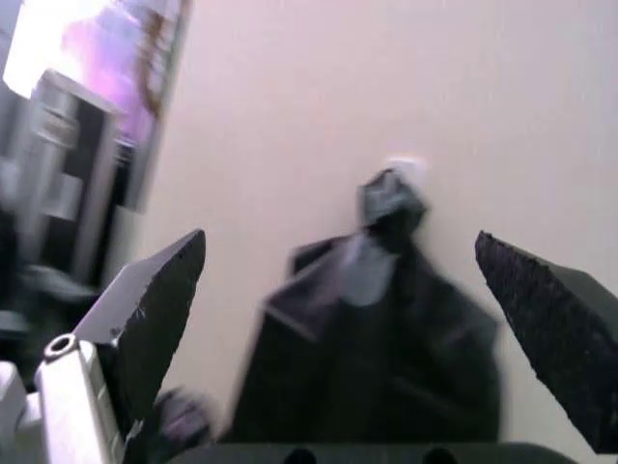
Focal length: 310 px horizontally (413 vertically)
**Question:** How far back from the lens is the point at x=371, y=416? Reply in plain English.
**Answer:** About 34.3 cm from the camera.

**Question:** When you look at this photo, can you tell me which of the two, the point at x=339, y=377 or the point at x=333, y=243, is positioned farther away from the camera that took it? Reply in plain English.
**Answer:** The point at x=333, y=243 lies farther out.

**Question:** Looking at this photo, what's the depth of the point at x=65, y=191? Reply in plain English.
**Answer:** The camera is 99.2 cm from the point at x=65, y=191.

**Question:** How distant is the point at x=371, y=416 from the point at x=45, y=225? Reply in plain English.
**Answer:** Just about 108.4 cm.

